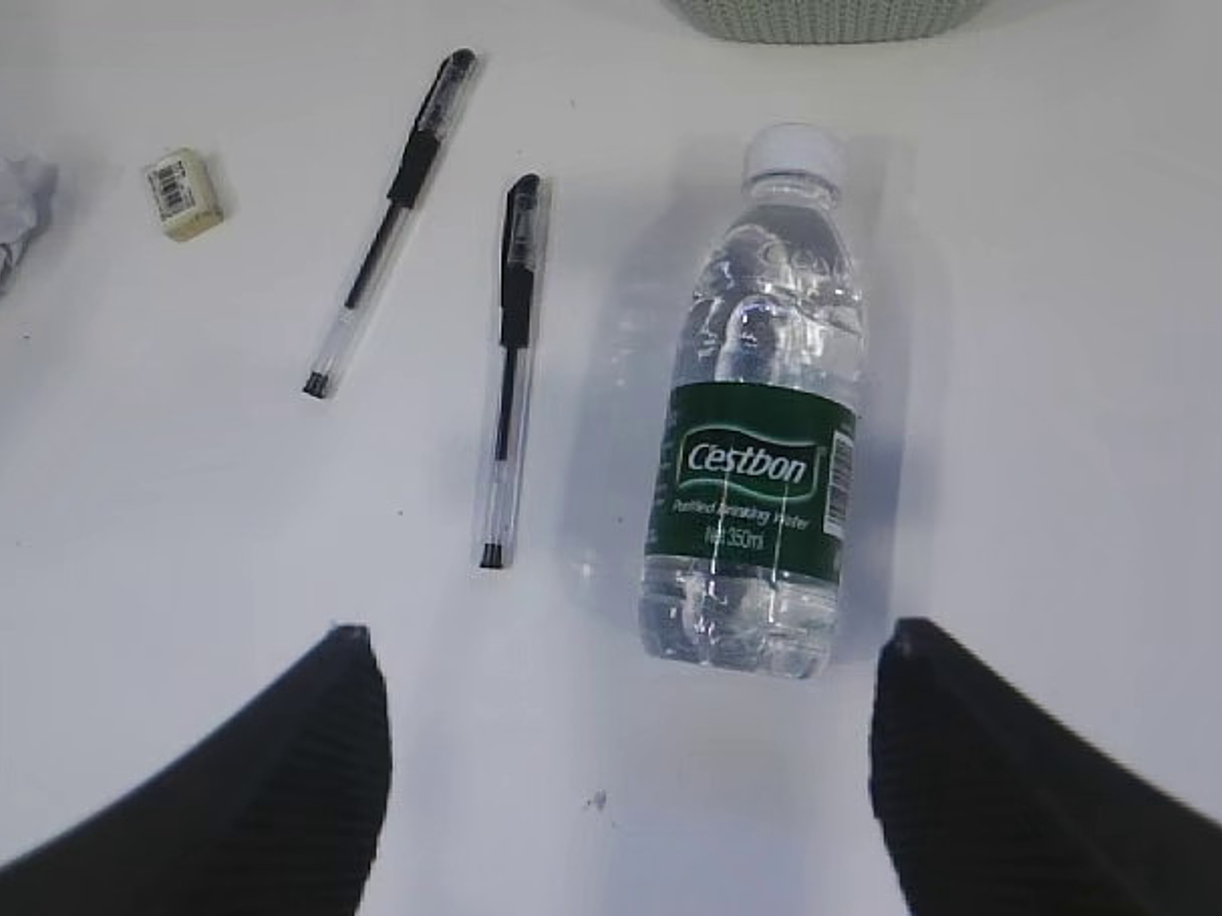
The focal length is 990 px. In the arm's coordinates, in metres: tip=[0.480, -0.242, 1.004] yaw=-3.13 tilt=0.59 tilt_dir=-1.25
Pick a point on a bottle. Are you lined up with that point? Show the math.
Bottle: pixel (761, 435)
Going straight down, the gripper lands at: (725, 610)
Gap right in the image ≈ 0.012 m
Gap up in the image ≈ 0.050 m
Image right, in the arm's axes = (cos(yaw), sin(yaw)) = (cos(-3.13), sin(-3.13)) = (-1.000, -0.012)
Image up, in the arm's axes = (-sin(yaw), cos(yaw)) = (0.012, -1.000)
Move = gap right * image right + gap up * image up = 0.012 * (-1.000, -0.012) + 0.050 * (0.012, -1.000) = (-0.011, -0.050) m
New position = tip + move = (0.480, -0.242) + (-0.011, -0.050) = (0.469, -0.292) m
Length of the move = sqrt((-0.011)^2 + (-0.050)^2) = 0.051 m
Lined up (within 0.02 m)? 0.051 >= 0.02, so no
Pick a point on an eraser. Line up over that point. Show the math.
Eraser: pixel (186, 198)
Going straight down, the gripper lands at: (725, 610)
Gap right in the image ≈ -0.217 m
Gap up in the image ≈ 0.161 m
Image right, in the arm's axes = (cos(yaw), sin(yaw)) = (cos(-3.13), sin(-3.13)) = (-1.000, -0.012)
Image up, in the arm's axes = (-sin(yaw), cos(yaw)) = (0.012, -1.000)
Move = gap right * image right + gap up * image up = -0.217 * (-1.000, -0.012) + 0.161 * (0.012, -1.000) = (0.219, -0.158) m
New position = tip + move = (0.480, -0.242) + (0.219, -0.158) = (0.699, -0.400) m
Length of the move = sqrt(0.219^2 + (-0.158)^2) = 0.270 m
Already lined up (within 0.02 m)? 0.270 >= 0.02, so no
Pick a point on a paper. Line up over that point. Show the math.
Paper: pixel (11, 210)
Going straight down, the gripper lands at: (725, 610)
Gap right in the image ≈ -0.310 m
Gap up in the image ≈ 0.168 m
Image right, in the arm's axes = (cos(yaw), sin(yaw)) = (cos(-3.13), sin(-3.13)) = (-1.000, -0.012)
Image up, in the arm's axes = (-sin(yaw), cos(yaw)) = (0.012, -1.000)
Move = gap right * image right + gap up * image up = -0.310 * (-1.000, -0.012) + 0.168 * (0.012, -1.000) = (0.312, -0.164) m
New position = tip + move = (0.480, -0.242) + (0.312, -0.164) = (0.792, -0.406) m
Length of the move = sqrt(0.312^2 + (-0.164)^2) = 0.352 m
Already lined up (within 0.02 m)? 0.352 >= 0.02, so no
